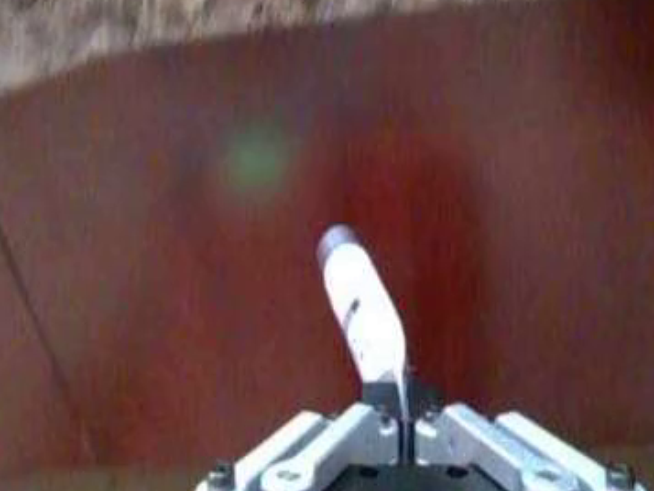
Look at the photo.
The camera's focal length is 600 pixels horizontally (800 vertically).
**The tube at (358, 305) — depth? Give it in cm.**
26 cm.

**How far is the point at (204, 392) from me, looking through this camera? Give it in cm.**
59 cm.

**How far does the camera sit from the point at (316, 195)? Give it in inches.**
That's 19 in.

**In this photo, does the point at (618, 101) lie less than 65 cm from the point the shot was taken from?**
yes

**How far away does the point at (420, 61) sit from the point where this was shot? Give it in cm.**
Somewhere near 42 cm.

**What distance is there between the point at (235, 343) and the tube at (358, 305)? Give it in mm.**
About 321 mm apart.

